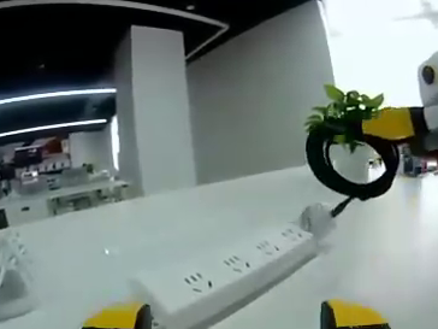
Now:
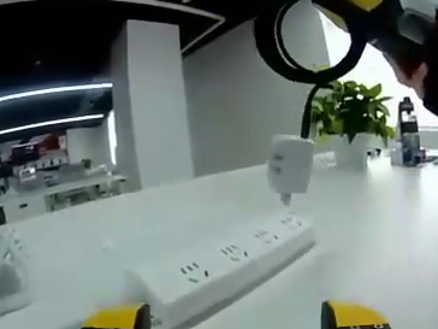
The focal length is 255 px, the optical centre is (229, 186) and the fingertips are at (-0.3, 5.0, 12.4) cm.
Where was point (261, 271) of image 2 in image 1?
[263, 281]
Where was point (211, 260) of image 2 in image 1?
[214, 271]
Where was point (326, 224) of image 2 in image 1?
[327, 235]
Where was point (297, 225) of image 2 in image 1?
[298, 237]
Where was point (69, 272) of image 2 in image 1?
[73, 279]
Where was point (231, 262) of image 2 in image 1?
[233, 272]
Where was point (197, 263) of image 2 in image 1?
[201, 273]
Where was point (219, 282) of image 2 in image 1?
[222, 292]
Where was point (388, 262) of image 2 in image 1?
[388, 269]
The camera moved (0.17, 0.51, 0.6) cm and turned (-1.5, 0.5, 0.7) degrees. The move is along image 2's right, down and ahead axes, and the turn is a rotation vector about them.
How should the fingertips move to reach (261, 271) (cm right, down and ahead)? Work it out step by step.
Same point in image 1: (263, 281)
Lens distortion: small
Without the rotation = (263, 281) rotated by (1.5, -0.5, -0.7) degrees = (262, 273)
Shift in y = 273 - 271 = 2 px, too small to triangulate
Depth ≈ 22.9 cm
Right of the camera ≈ 3.0 cm
Down from the camera ≈ 8.0 cm
Offset = (right, down, depth) - fingertips = (3.0, 8.0, 22.9) - (-0.3, 5.0, 12.4) = (3.3, 3.0, 10.5) cm
Would the fingertips close on that exact spot? no
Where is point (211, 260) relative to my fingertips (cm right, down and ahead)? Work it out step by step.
Same point in image 1: (214, 271)
Lens distortion: small
Without the rotation = (214, 271) rotated by (1.5, -0.5, -0.7) degrees = (213, 264)
Shift in y = 264 - 260 = 4 px, too small to triangulate
Depth ≈ 21.6 cm
Right of the camera ≈ -1.6 cm
Down from the camera ≈ 6.5 cm
Offset = (right, down, depth) - fingertips = (-1.6, 6.5, 21.6) - (-0.3, 5.0, 12.4) = (-1.3, 1.5, 9.2) cm
Would the fingertips close on that exact spot? no
